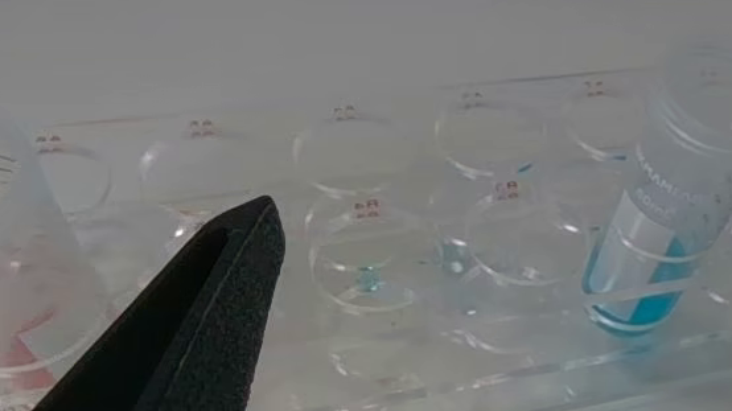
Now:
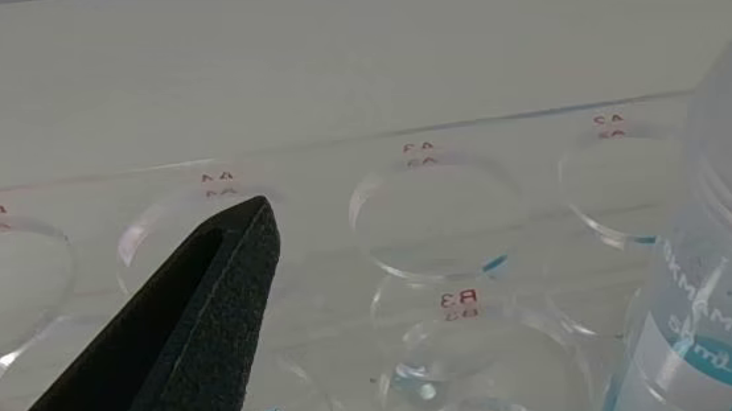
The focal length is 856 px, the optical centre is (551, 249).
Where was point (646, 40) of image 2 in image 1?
[608, 24]
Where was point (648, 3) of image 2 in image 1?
out of view
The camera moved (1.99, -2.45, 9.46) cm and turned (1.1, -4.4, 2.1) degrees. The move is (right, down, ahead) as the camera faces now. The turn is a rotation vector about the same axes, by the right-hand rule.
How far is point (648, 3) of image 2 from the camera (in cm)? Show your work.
Same point in image 1: out of view, so can't triangulate
Depth by eye ≈ 33.2 cm
